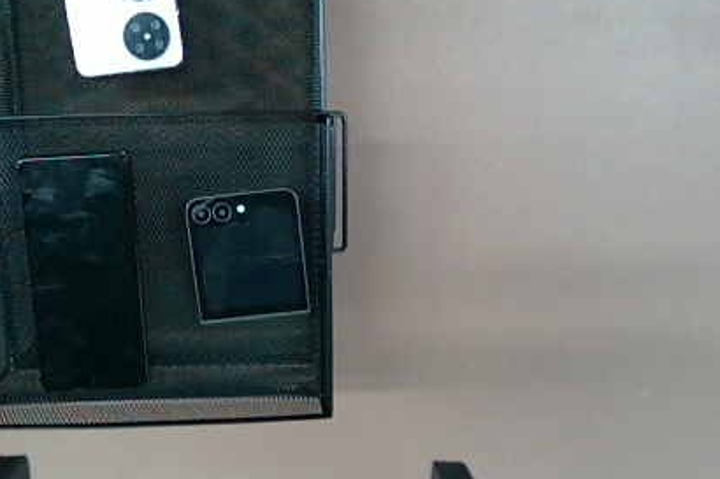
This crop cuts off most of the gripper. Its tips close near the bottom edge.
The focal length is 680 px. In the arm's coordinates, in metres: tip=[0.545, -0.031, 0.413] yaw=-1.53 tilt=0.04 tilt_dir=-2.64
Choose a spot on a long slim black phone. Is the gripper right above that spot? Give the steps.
Long slim black phone: pixel (79, 227)
Going straight down, the gripper lands at: (253, 259)
Offset right in the image ≈ -0.109 m
Offset up in the image ≈ 0.022 m
Image right, in the arm's axes = (cos(yaw), sin(yaw)) = (cos(-1.53), sin(-1.53)) = (0.041, -0.999)
Image up, in the arm's axes = (-sin(yaw), cos(yaw)) = (0.999, 0.041)
Move = offset right · image right + offset up · image up = -0.109 · (0.041, -0.999) + 0.022 · (0.999, 0.041) = (0.018, 0.110) m
Goal = tip + move = (0.545, -0.031) + (0.018, 0.110) = (0.563, 0.079) m
Distance to move = √(0.018² + 0.110²) = 0.111 m
Lined up (within 0.02 m)? 0.111 ≥ 0.02, so no
